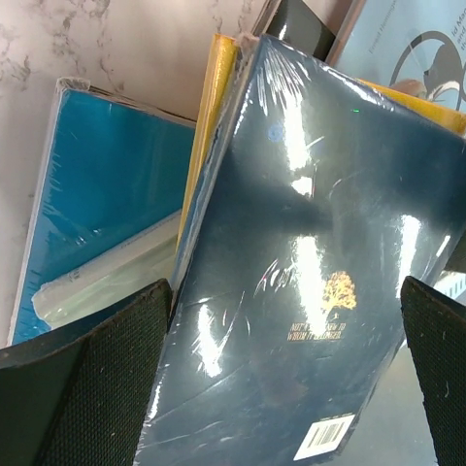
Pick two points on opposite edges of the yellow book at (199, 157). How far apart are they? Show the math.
True size: about 6.9 cm
Edge pixels: (183, 229), (226, 37)
Apparent size = sqrt((226 - 183)^2 + (229 - 37)^2) = 197 px
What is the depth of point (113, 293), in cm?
16.4
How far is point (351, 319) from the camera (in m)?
0.187
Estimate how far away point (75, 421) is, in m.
0.080
